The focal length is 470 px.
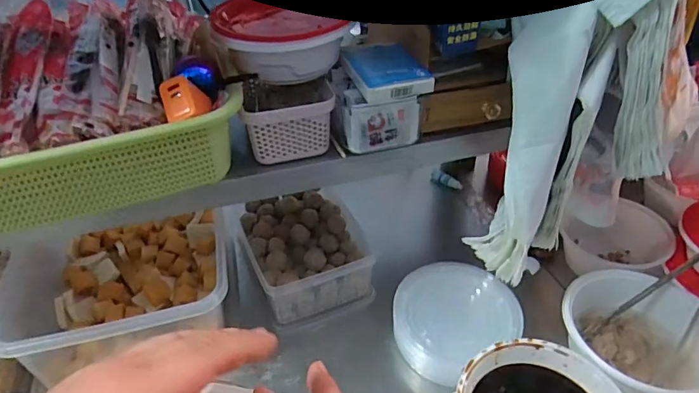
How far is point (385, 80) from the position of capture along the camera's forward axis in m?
0.524

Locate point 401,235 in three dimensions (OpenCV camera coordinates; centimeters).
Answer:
(11.8, 8.8, 106.6)

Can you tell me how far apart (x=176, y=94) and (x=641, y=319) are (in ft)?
2.284

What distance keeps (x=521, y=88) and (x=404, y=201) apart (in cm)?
54.8

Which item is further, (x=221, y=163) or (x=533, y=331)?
(x=533, y=331)

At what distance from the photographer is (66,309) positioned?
68.7 cm

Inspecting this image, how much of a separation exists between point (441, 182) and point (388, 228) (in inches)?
6.27

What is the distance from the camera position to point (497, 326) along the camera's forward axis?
0.653 metres

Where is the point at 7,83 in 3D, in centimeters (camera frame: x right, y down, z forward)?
(-34.6, -11.4, 47.7)

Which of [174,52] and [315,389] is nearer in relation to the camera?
[315,389]

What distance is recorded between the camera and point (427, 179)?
1033 mm

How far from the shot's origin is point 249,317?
0.726 meters

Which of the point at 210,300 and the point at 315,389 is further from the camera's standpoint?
the point at 210,300

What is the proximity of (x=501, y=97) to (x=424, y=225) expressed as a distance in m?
0.499

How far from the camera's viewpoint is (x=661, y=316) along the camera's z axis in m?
0.667

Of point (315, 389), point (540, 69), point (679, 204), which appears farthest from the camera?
point (679, 204)

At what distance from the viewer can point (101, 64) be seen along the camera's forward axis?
48.3cm

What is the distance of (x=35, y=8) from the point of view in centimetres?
53.8

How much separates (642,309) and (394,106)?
0.495 meters

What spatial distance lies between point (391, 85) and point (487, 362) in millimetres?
324

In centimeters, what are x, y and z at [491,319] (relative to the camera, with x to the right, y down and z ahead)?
(19.9, 17.3, 66.2)

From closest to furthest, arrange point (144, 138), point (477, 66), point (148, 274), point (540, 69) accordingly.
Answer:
point (144, 138) < point (540, 69) < point (477, 66) < point (148, 274)

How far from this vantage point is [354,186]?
3.436 feet
